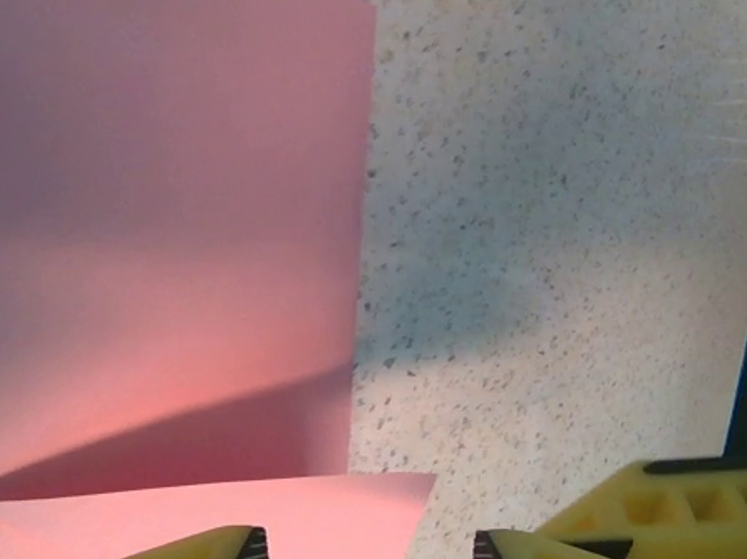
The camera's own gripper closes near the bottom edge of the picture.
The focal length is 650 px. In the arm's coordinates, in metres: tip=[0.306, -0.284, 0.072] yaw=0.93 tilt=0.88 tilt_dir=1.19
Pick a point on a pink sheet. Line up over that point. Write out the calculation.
Pink sheet: at (148, 94)
Where the gripper would land: (138, 432)
Offset right in the picture: about 0.008 m
Offset up in the picture: about 0.065 m
Picture right, in the arm's axes = (cos(yaw), sin(yaw)) = (cos(0.93), sin(0.93)) = (0.598, 0.802)
Picture up, in the arm's axes = (-sin(yaw), cos(yaw)) = (-0.802, 0.598)
Move = offset right * picture right + offset up * picture up = 0.008 * (0.598, 0.802) + 0.065 * (-0.802, 0.598) = (-0.047, 0.045) m
New position = tip + move = (0.306, -0.284) + (-0.047, 0.045) = (0.259, -0.239) m
Length of the move = sqrt((-0.047)^2 + 0.045^2) = 0.065 m
Lined up before moving (within 0.02 m)? 0.065 >= 0.02, so no
